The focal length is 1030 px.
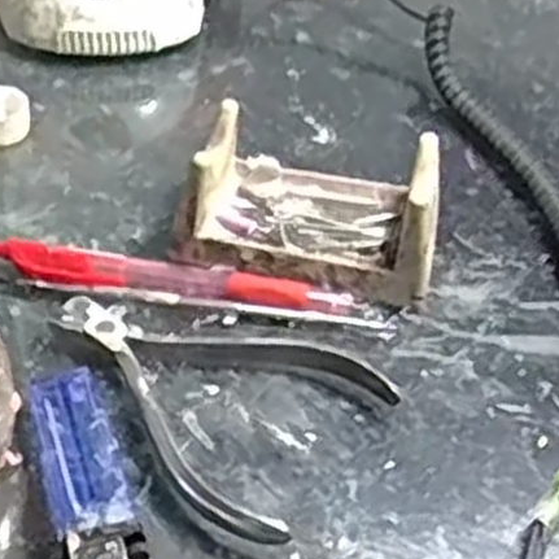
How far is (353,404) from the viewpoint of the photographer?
0.353m

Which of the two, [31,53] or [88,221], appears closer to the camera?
[88,221]

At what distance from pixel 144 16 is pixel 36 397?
24.2 centimetres

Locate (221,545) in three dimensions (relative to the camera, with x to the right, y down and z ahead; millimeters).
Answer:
(-18, 79, 306)

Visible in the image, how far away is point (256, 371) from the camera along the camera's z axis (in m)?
0.361

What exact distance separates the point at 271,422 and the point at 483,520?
0.240 ft

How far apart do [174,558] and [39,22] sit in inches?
11.82

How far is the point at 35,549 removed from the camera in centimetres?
29.5

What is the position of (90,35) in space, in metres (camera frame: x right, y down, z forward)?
(-0.093, -0.119, 0.496)

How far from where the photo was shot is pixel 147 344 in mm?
358

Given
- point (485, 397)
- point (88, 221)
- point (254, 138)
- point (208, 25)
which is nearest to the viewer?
point (485, 397)

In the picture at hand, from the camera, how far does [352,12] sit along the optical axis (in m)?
0.577

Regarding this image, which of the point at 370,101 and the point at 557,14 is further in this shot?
the point at 557,14

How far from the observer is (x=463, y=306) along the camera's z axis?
0.398 meters

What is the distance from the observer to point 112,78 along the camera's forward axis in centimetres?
50.5

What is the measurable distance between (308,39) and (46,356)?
273mm

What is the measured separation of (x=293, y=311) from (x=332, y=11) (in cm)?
25.9

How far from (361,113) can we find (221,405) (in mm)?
203

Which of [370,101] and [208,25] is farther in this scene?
[208,25]

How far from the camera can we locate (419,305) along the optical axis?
39.3 centimetres

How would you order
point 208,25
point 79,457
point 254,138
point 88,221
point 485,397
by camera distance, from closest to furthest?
point 79,457 → point 485,397 → point 88,221 → point 254,138 → point 208,25

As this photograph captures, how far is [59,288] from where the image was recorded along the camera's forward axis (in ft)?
1.234

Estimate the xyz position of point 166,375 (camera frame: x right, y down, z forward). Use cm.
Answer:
(-3.9, 3.3, 35.4)
